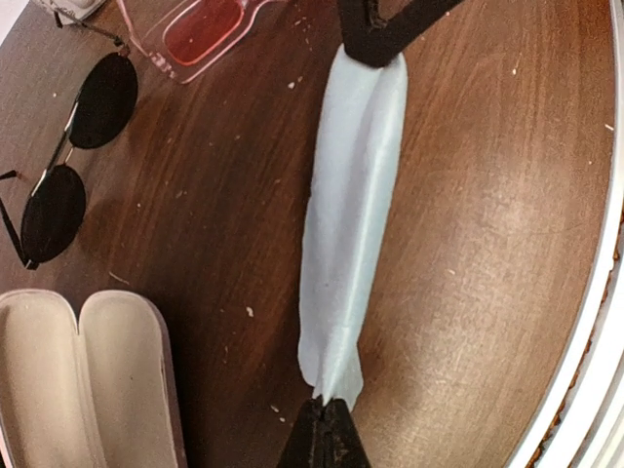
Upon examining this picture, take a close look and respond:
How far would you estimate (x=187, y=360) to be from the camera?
15.9 cm

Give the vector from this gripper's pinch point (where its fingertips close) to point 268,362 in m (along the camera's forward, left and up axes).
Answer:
(0.059, 0.026, -0.005)

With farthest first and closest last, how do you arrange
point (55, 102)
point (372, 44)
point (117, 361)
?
1. point (55, 102)
2. point (117, 361)
3. point (372, 44)

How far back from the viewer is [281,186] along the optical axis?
16.0 centimetres

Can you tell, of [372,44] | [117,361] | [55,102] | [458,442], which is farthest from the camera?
[55,102]

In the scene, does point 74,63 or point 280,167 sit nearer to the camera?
point 280,167

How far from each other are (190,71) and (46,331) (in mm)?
178

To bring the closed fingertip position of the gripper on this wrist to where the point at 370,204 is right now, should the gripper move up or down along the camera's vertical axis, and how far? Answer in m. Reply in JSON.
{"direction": "up", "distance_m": 0.066}

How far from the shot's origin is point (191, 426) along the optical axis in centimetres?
15.5

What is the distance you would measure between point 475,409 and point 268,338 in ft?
0.354

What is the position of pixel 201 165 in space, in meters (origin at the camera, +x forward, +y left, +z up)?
(0.169, 0.065, 0.043)

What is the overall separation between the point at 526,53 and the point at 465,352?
17.3 centimetres

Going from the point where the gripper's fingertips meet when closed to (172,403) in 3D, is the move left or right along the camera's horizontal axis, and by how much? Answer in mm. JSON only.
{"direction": "left", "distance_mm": 78}

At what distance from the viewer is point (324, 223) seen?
12.8cm

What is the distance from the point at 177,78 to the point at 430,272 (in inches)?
7.43

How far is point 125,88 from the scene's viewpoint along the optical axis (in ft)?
0.537

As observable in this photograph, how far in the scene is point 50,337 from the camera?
0.137m

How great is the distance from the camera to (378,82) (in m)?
0.107

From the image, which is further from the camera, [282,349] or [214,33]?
[214,33]

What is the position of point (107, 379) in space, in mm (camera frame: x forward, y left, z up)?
(159, 129, -82)

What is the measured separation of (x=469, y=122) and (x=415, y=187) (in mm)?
47

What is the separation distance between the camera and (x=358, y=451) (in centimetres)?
6.4

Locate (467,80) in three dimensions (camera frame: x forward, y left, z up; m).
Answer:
(0.150, -0.080, 0.088)

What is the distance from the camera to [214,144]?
169mm

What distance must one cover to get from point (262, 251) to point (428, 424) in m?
0.118

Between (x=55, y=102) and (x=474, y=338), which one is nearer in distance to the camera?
(x=474, y=338)

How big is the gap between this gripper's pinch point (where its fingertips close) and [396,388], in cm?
6.1
